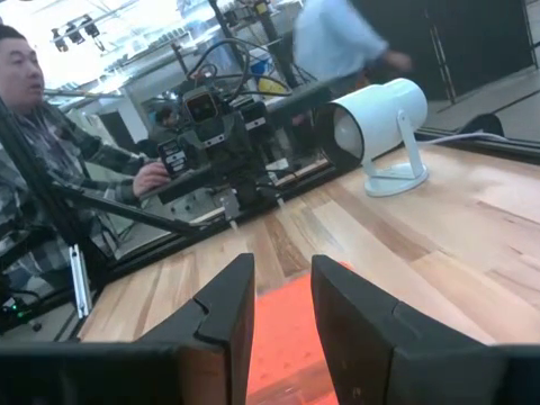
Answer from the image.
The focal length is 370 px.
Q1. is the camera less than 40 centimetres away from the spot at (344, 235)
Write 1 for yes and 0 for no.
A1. 0

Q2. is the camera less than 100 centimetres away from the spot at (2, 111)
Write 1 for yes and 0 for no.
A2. 1

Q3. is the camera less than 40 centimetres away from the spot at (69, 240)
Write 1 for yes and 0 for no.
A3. 0

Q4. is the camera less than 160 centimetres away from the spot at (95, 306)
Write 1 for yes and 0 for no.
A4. 1

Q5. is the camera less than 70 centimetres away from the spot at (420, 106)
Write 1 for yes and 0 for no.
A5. 1

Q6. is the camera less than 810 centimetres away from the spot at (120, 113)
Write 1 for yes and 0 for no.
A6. 1

